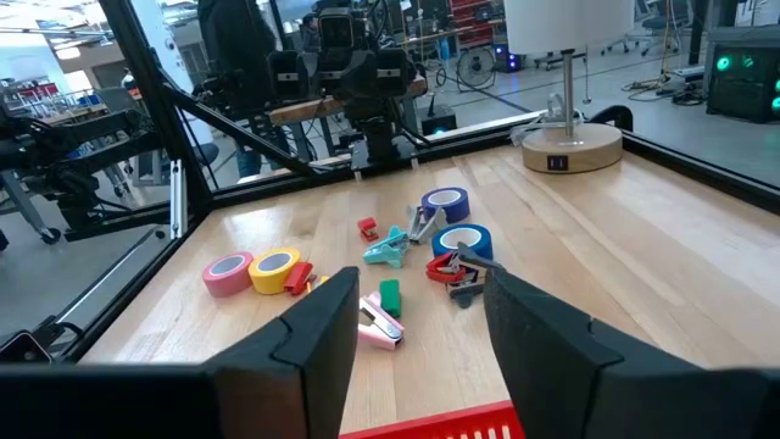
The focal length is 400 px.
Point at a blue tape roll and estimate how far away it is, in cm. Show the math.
Pixel: (467, 233)
Edges: (433, 239), (491, 242)
Size in pixels = sqrt((491 - 433)^2 + (242 - 239)^2) = 58 px
Physical size ≈ 5.9 cm
Distance from the camera = focal length * physical size / size in pixels = 400 * 5.9 / 58 = 40.7 cm
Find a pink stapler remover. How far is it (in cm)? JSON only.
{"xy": [380, 334], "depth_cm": 32.7}
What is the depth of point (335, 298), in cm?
8.4
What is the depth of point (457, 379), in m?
0.282
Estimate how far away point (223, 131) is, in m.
0.691
